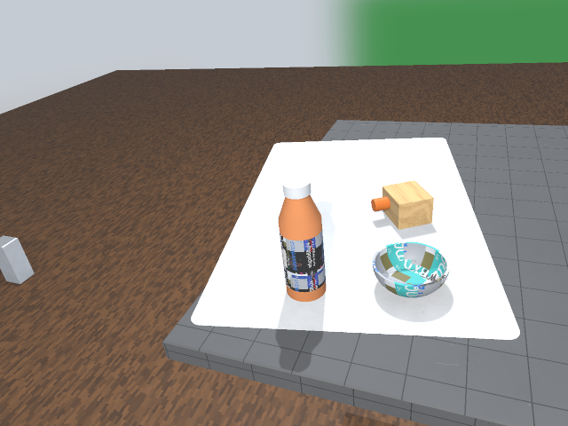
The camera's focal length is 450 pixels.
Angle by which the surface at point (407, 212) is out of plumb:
0°
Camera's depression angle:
30°
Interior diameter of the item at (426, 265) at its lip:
8.2 centimetres
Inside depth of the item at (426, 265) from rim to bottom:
2.9 centimetres
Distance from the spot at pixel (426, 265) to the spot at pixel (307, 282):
15.5 centimetres
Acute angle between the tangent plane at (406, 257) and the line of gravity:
34°
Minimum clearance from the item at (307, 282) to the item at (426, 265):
5.7 centimetres
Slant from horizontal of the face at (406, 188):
0°
